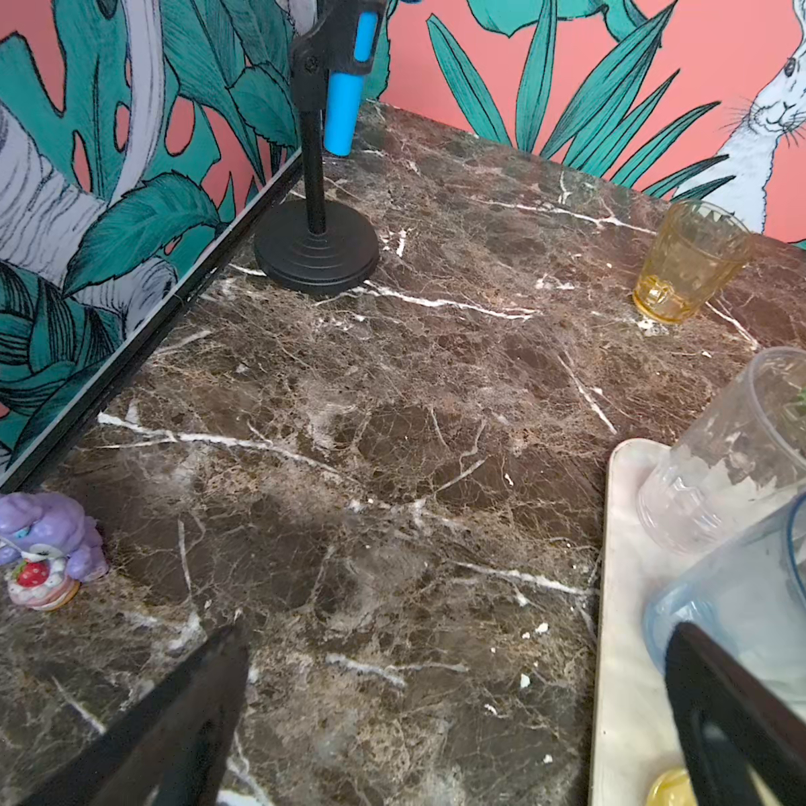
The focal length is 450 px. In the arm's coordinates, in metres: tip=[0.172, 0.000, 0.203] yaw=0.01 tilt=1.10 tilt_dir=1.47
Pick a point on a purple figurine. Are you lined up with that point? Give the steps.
Purple figurine: pixel (43, 545)
Going straight down, the gripper lands at: (376, 706)
Offset right in the picture ≈ -0.171 m
Offset up in the picture ≈ 0.061 m
Picture right, in the arm's axes = (cos(yaw), sin(yaw)) = (cos(0.01), sin(0.01)) = (1.000, 0.010)
Picture up, in the arm's axes = (-sin(yaw), cos(yaw)) = (-0.010, 1.000)
Move = offset right × picture right + offset up × picture up = -0.171 × (1.000, 0.010) + 0.061 × (-0.010, 1.000) = (-0.172, 0.059) m
New position = tip + move = (0.172, 0.000) + (-0.172, 0.059) = (0.000, 0.059) m
Length of the move = √((-0.172)² + 0.059²) = 0.182 m
Lined up (within 0.02 m)? 0.182 ≥ 0.02, so no
